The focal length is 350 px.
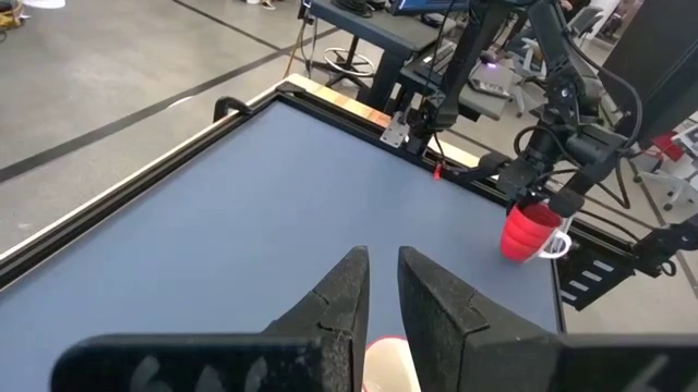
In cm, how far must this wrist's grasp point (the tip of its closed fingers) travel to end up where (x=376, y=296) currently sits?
46.8

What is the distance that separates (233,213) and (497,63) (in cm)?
142.8

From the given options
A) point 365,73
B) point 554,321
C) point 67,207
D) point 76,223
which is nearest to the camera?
point 76,223

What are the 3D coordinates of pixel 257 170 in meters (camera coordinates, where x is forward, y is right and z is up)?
(0.685, -0.182, 0.056)

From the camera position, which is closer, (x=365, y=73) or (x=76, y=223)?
(x=76, y=223)

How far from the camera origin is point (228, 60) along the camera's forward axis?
286.7cm

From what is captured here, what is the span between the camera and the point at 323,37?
358.7 centimetres

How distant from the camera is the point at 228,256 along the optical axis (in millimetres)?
530

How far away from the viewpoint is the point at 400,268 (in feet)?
0.326

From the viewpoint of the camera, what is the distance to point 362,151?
844 mm

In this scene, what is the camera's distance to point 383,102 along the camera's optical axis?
1.286 meters

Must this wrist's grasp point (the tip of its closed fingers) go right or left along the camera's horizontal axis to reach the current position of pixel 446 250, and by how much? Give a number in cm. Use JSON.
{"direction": "right", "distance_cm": 17.2}

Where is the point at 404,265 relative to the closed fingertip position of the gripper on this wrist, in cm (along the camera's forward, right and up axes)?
(-1.4, 0.4, 0.1)

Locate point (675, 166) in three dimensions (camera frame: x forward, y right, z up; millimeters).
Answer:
(3516, 3255, 336)

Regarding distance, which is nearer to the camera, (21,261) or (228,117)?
(21,261)

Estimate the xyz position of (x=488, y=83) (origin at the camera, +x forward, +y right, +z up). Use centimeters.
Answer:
(129.8, 50.2, 42.9)

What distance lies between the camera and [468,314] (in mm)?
64

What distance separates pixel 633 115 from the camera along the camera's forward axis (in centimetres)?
65.7

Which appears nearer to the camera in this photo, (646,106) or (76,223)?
(76,223)

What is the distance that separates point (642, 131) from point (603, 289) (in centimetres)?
41.8

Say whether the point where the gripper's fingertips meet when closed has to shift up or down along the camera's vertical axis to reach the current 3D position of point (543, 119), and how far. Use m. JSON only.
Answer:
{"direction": "up", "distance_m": 0.151}

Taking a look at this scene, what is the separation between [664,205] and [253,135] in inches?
164.28

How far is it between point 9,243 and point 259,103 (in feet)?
4.046

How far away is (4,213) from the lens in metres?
1.394

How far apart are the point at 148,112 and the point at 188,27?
54.72 inches

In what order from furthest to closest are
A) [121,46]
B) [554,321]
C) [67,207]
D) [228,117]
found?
[121,46] > [67,207] > [228,117] > [554,321]

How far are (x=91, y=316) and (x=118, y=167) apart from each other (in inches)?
62.74
